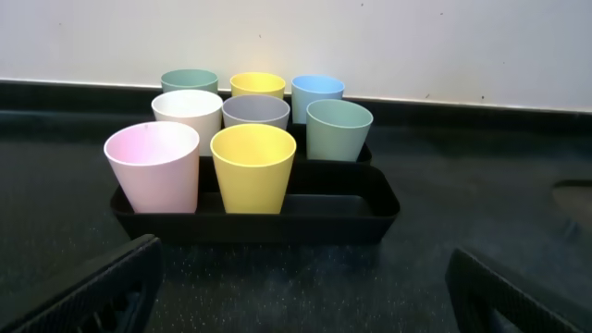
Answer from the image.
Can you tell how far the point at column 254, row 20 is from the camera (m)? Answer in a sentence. The point at column 254, row 20 is at a depth of 0.419 metres.
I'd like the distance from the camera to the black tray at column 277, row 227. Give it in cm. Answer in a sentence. Measured from the camera, the black tray at column 277, row 227 is 27.1 centimetres away.
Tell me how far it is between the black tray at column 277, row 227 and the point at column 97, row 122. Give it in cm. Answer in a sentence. The black tray at column 277, row 227 and the point at column 97, row 122 are 36.1 centimetres apart.
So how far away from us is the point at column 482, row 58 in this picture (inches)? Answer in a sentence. The distance from the camera to the point at column 482, row 58 is 18.7 inches.
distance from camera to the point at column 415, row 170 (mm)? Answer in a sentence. From the lens, the point at column 415, row 170 is about 414 millimetres away.
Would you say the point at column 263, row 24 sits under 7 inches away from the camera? no
